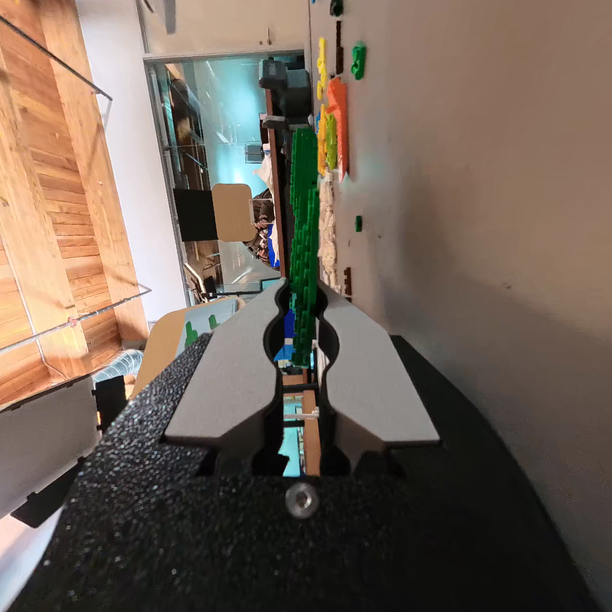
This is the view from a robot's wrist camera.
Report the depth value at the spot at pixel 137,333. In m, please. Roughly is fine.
about 4.03 m
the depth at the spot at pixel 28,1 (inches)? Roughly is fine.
about 116 in
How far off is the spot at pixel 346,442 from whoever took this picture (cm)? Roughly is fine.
about 7 cm
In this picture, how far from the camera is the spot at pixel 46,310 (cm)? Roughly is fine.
about 265 cm
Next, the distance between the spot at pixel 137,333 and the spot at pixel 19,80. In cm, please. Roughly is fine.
about 303 cm
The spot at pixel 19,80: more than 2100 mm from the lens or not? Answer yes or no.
yes
